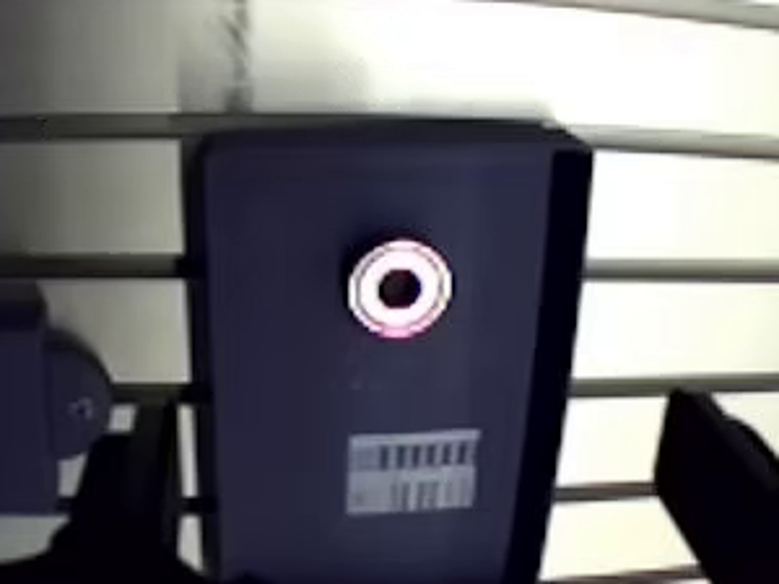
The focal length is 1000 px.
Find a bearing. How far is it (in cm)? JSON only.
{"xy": [401, 284], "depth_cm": 34.1}
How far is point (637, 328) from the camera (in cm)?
36.5
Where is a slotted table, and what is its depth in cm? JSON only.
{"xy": [762, 66], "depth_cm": 32.5}
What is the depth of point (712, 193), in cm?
34.4
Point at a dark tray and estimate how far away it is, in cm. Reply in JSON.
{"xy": [271, 406], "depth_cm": 36.2}
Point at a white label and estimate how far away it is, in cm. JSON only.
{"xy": [414, 471], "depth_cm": 37.6}
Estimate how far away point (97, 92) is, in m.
0.320
